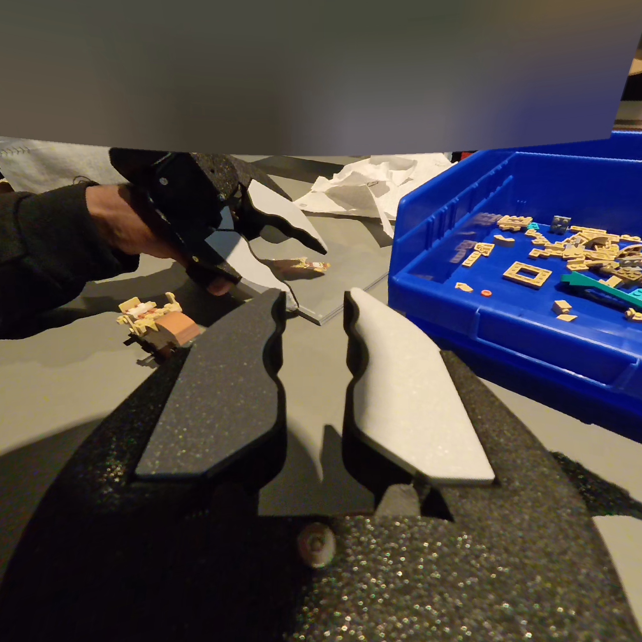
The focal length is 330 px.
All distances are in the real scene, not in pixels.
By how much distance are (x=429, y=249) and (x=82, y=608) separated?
0.273 meters

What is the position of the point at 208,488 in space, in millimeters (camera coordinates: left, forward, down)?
(21, 63, 32)

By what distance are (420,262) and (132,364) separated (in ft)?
0.794

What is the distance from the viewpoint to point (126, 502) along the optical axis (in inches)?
2.29

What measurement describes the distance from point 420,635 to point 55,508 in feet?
0.197

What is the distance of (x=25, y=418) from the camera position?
8.90 inches

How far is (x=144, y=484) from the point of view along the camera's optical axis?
0.201 ft

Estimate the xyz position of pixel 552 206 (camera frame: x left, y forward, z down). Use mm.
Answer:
(-270, 388, -136)

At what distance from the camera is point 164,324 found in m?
0.222

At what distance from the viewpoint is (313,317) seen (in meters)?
0.286

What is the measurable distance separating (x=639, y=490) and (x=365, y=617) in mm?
201

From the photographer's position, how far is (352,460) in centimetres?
7.6

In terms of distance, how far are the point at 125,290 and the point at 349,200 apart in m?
0.308

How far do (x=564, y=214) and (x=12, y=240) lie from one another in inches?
21.56

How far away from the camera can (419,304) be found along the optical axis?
0.234m

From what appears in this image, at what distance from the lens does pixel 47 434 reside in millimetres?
215

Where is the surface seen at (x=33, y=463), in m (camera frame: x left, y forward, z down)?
(0.174, 0.199, 0.085)

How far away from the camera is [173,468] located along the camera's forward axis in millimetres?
63
